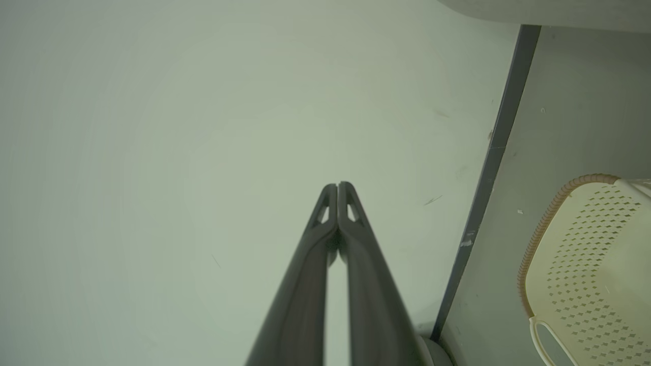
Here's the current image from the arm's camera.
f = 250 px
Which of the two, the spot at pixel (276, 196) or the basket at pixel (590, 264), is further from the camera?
the spot at pixel (276, 196)
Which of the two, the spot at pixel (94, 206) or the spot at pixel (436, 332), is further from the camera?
the spot at pixel (436, 332)
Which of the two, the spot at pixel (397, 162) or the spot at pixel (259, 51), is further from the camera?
the spot at pixel (397, 162)
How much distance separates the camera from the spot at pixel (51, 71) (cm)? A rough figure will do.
roughly 39 cm
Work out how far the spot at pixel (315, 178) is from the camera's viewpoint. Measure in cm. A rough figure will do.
roughly 54 cm
